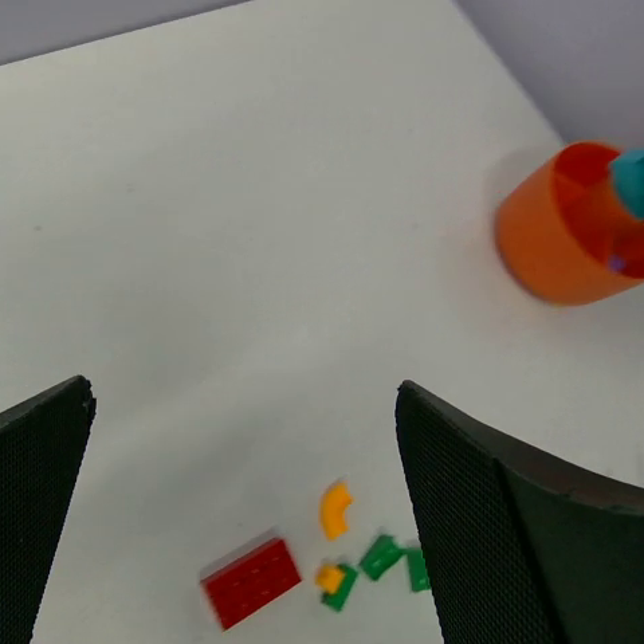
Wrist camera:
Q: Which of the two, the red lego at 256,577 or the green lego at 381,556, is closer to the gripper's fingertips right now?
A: the red lego
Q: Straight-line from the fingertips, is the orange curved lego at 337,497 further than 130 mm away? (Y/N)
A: Y
